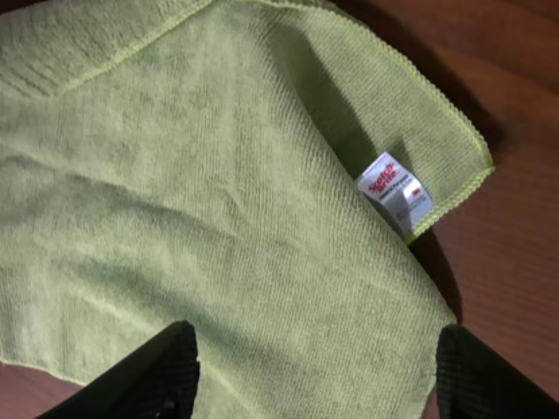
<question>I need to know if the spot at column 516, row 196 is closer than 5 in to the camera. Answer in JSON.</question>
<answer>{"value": false}</answer>
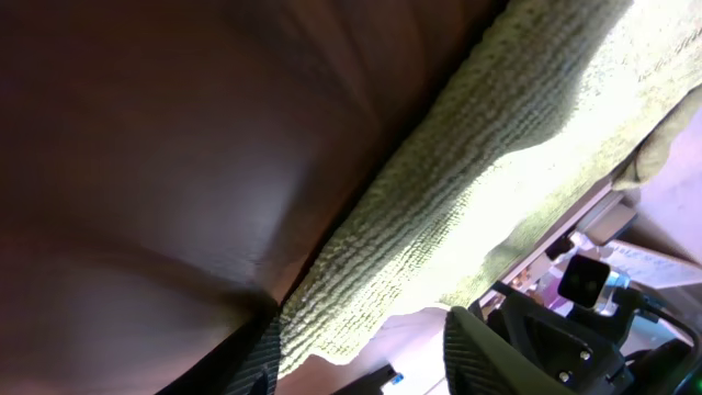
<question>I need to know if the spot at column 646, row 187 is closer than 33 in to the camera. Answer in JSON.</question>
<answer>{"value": false}</answer>
